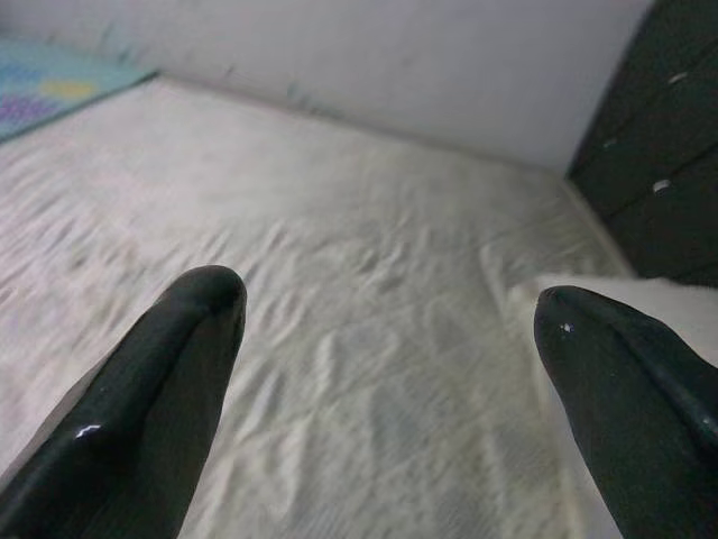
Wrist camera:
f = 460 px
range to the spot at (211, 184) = 87.6 centimetres.
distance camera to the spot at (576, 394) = 8.8 centimetres.
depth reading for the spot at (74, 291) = 58.4 centimetres.
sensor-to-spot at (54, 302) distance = 56.1 centimetres.
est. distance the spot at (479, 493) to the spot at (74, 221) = 68.1 centimetres.
